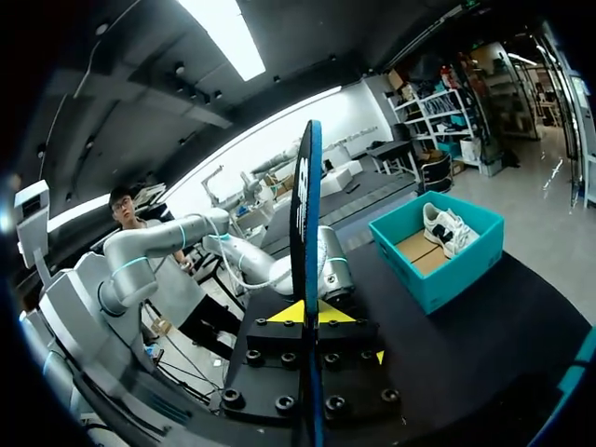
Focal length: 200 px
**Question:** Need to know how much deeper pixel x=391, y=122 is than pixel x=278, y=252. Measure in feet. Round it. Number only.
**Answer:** 9

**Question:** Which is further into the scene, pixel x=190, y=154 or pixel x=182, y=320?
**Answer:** pixel x=190, y=154

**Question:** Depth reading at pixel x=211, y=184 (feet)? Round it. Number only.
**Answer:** 6

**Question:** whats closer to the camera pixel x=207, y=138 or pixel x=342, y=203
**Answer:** pixel x=342, y=203

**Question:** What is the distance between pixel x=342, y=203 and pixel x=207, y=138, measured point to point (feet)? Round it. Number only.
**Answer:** 15

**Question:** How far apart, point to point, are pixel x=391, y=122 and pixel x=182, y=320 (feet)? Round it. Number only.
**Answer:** 17

